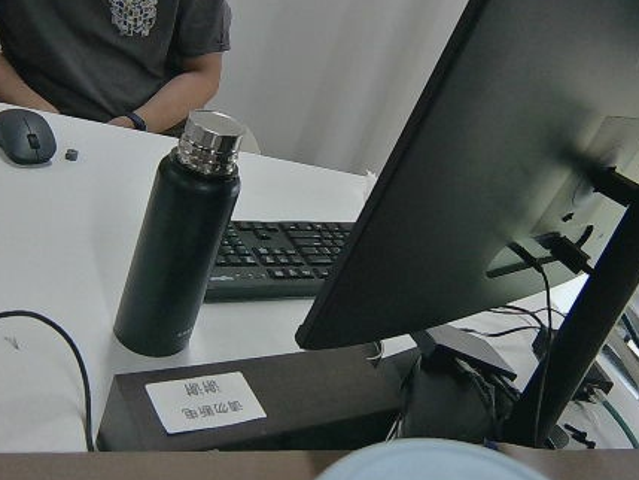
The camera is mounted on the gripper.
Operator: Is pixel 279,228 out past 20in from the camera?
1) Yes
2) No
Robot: 1) Yes
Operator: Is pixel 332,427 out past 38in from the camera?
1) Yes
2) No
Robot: 2) No
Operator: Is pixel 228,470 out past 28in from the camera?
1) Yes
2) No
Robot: 2) No
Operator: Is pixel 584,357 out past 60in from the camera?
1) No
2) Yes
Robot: 1) No
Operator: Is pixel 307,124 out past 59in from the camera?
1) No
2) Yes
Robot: 2) Yes
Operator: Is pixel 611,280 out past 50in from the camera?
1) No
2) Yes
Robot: 1) No
